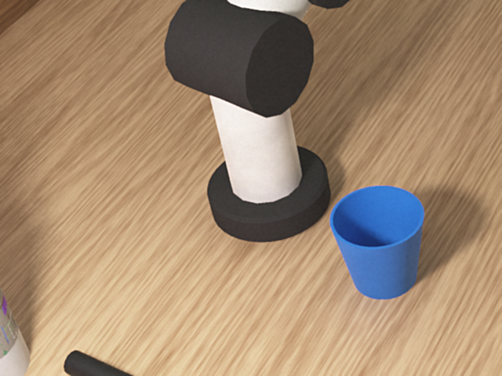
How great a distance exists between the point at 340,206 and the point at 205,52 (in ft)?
0.65

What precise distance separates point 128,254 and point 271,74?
0.28 metres

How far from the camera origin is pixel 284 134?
3.805ft

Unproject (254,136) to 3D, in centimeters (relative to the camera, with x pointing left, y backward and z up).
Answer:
(-0.4, -114.2, 5.1)

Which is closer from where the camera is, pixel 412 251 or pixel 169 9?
pixel 412 251

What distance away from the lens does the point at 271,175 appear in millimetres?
1176

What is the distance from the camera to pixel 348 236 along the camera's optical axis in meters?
1.12

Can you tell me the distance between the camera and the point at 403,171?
1.25 metres

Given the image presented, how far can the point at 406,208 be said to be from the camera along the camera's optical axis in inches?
43.71

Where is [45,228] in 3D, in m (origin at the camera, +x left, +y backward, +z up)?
(0.231, -1.284, -0.045)

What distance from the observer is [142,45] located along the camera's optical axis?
1.54 m

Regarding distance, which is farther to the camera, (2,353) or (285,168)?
(285,168)

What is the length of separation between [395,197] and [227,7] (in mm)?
245

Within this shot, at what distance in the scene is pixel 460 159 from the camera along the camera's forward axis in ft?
4.10

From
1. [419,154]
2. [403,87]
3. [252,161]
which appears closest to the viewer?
[252,161]

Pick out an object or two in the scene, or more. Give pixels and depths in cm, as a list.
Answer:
- cup (380, 228): 113.9 cm

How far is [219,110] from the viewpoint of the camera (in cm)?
113.7

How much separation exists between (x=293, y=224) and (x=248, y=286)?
0.274 ft
